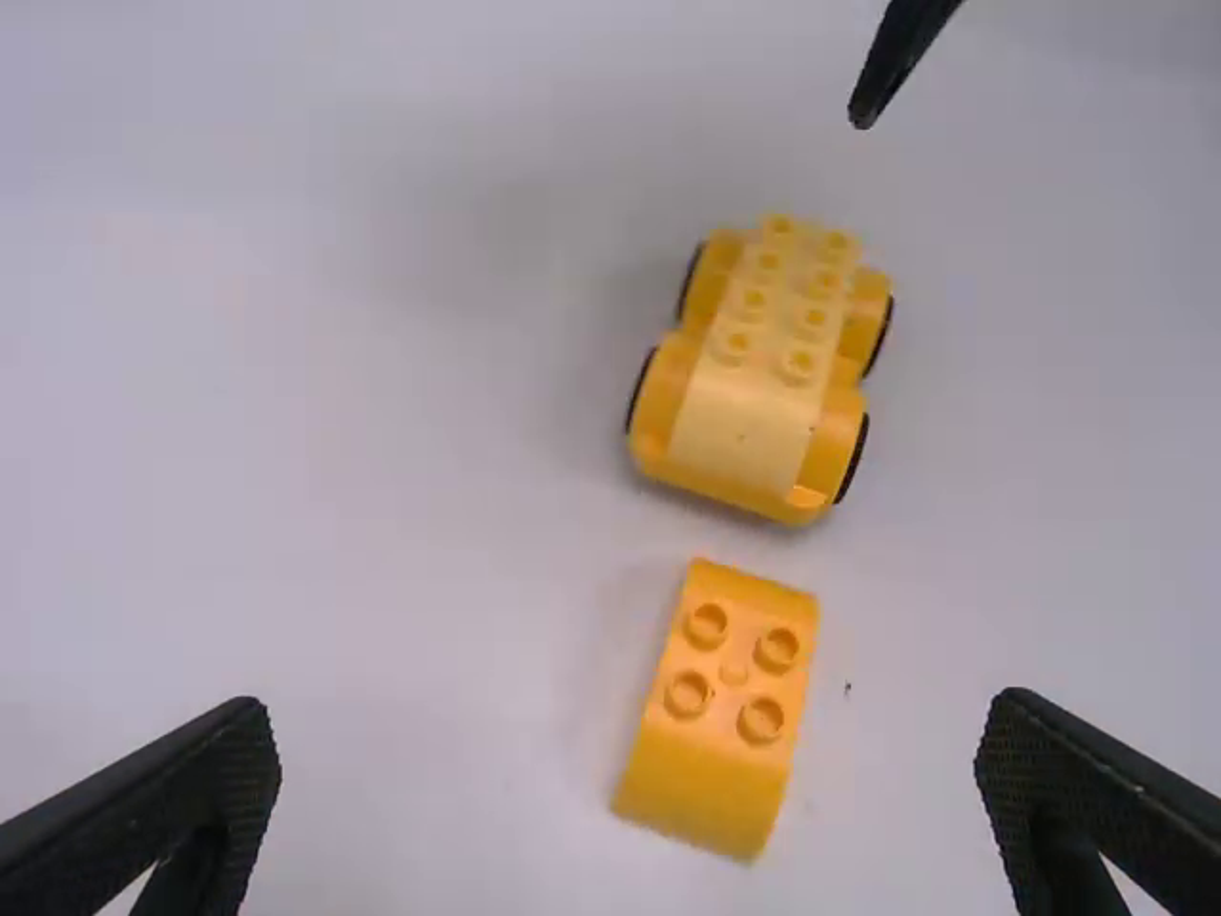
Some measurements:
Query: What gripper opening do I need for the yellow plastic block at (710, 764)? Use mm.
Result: approx. 31 millimetres
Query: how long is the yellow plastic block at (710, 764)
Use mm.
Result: approx. 58 millimetres
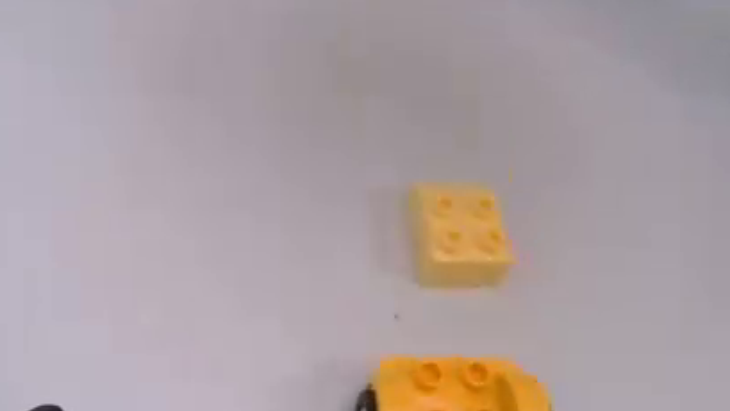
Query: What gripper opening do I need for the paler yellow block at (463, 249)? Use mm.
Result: approx. 37 millimetres
